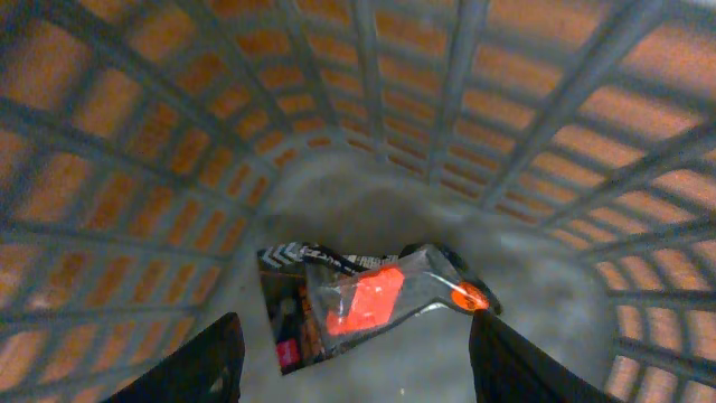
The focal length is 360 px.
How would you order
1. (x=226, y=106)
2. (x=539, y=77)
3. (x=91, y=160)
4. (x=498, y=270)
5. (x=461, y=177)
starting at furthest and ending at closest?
1. (x=498, y=270)
2. (x=461, y=177)
3. (x=226, y=106)
4. (x=91, y=160)
5. (x=539, y=77)

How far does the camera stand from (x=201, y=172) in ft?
0.614

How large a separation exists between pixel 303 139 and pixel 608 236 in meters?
0.175

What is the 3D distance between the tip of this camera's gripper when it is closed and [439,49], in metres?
0.088

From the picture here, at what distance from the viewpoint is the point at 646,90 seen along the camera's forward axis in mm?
91

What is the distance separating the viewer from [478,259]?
9.09 inches

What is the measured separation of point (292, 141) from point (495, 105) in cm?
13.5

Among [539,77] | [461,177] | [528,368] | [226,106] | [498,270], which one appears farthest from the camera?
[498,270]

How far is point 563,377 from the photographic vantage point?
0.061 meters

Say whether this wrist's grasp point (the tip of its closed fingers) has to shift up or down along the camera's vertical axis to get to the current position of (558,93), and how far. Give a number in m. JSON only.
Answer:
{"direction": "up", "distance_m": 0.066}

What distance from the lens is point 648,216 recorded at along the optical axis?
0.143 m

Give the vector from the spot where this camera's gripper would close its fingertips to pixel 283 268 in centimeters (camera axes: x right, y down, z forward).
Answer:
(-4.9, 1.0, 14.5)

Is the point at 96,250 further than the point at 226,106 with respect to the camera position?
No

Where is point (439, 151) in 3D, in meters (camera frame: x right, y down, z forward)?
(0.041, -0.026, 0.184)

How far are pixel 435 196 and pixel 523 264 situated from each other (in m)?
0.069

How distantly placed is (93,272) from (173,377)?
0.125m

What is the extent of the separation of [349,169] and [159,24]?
0.477ft

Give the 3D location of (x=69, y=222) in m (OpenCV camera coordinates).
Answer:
(-0.110, 0.008, 0.137)

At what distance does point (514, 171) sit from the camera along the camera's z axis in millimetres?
166

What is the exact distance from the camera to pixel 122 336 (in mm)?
187

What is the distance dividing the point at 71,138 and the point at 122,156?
21mm

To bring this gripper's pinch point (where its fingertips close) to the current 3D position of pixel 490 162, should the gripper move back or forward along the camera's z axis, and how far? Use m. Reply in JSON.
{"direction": "forward", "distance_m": 0.074}

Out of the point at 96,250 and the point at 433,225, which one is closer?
the point at 96,250

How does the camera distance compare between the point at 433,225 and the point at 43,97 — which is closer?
the point at 43,97

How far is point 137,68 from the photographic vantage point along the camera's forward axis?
5.20 inches

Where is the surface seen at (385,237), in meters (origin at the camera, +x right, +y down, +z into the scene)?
(0.018, 0.024, 0.243)

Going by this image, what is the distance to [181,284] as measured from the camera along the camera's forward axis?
21.1cm
